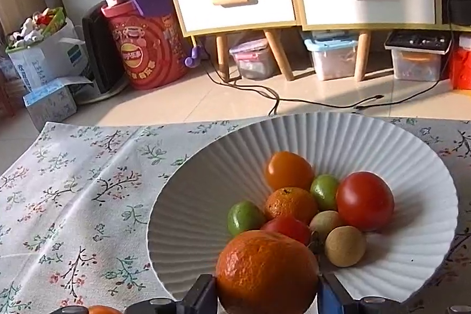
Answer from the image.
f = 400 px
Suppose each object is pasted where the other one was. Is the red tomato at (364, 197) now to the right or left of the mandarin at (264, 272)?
left
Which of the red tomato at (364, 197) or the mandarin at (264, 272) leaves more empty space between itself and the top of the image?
the mandarin
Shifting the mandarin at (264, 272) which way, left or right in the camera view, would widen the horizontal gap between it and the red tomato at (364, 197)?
left
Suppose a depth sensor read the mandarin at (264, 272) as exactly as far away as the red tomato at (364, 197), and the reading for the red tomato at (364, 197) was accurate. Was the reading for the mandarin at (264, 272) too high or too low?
too high
